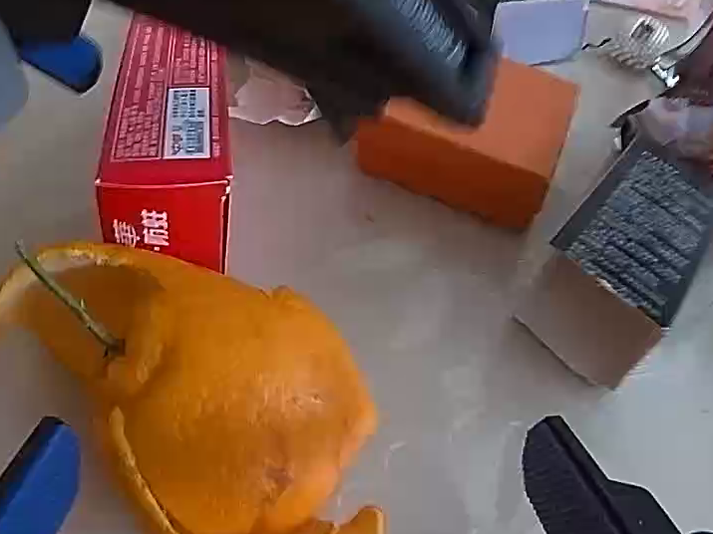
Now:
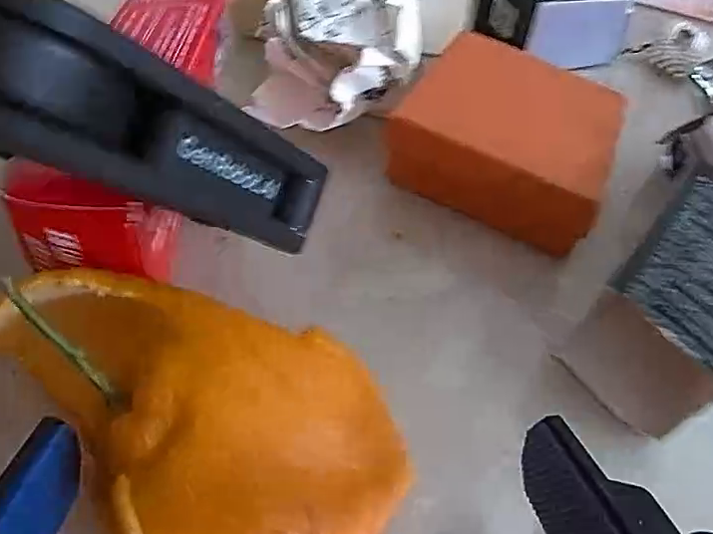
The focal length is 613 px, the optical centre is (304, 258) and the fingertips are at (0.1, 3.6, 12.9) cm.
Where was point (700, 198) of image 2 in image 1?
[642, 169]
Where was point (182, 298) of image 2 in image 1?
[171, 263]
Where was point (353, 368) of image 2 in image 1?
[320, 322]
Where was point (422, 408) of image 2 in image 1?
[390, 366]
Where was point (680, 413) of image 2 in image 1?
[629, 363]
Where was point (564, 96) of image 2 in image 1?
[521, 87]
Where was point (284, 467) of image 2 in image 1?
[259, 401]
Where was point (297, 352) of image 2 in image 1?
[270, 307]
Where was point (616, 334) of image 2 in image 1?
[566, 293]
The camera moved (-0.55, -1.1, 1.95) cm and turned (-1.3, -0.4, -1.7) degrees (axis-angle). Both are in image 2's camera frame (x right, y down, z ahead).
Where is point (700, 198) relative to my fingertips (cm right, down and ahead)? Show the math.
In image 1: (642, 169)
Lens distortion: too large to triangulate
Depth by eye ≈ 14.9 cm
Right of the camera ≈ 11.4 cm
Down from the camera ≈ -1.7 cm
From the fingertips = (right, down, depth) − fingertips = (11.4, -1.7, 14.9) − (0.1, 3.6, 12.9) = (11.3, -5.3, 2.0) cm
Is that point where the fingertips would close? no
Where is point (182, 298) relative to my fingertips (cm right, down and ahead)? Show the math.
In image 1: (171, 263)
Lens distortion: small
Corrected for the turn = (171, 263) rotated by (1.3, 0.4, 1.7) degrees = (176, 245)
Parallax in y = 245 − 298 = -53 px
Pixels from centre = 245 − 258 = -13 px
Depth = (focal length × move down − pixels from centre × move ahead) / parallax = (613 × (-1.1) − (-13) × 1.95) / (-53) = (-674.3 − (-25.35)) / (-53) = -648.95 / (-53) = 12.2 cm
Right of the camera = (x − centre x) × depth / focal length = (182 − 304) × 12.2 / 613 = -2.4 cm
Down from the camera = (y − centre y) × depth / focal length = (298 − 258) × 12.2 / 613 = 0.8 cm
From the fingertips = (right, down, depth) − fingertips = (-2.4, 0.8, 12.2) − (0.1, 3.6, 12.9) = (-2.5, -2.8, -0.7) cm
Is that point where the fingertips would close? no
